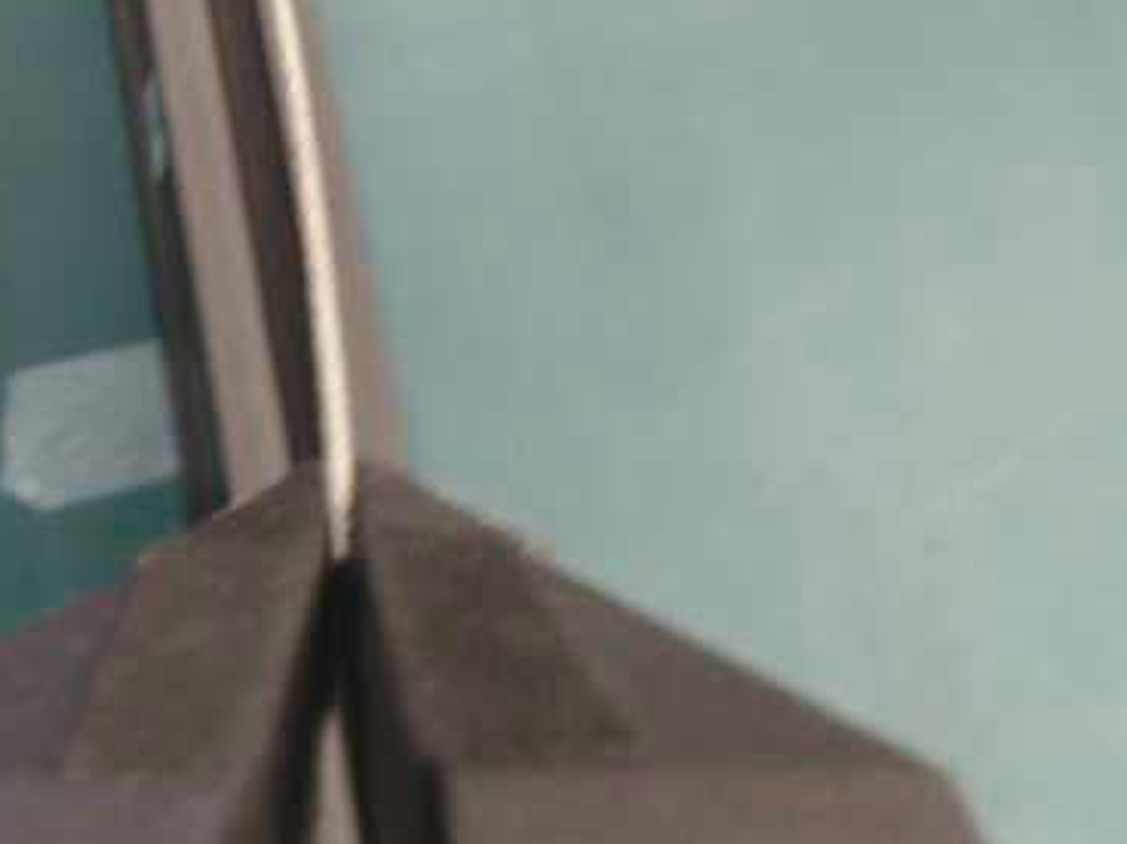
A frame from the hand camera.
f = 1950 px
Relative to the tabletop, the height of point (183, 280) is 3 cm.
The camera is 21 cm above the tabletop.
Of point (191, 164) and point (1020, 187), point (1020, 187) is lower.
